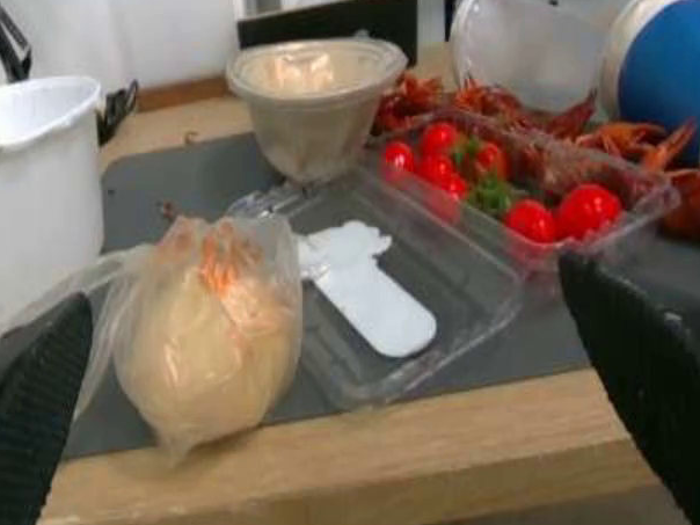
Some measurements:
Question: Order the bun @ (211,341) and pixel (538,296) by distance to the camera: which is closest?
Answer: The bun @ (211,341).

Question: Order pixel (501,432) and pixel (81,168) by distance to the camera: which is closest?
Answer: Pixel (501,432).

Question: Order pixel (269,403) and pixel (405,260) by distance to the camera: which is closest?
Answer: Pixel (269,403).

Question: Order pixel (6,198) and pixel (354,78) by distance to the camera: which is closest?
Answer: Pixel (6,198).

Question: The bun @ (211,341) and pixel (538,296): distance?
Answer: 6.8 inches.

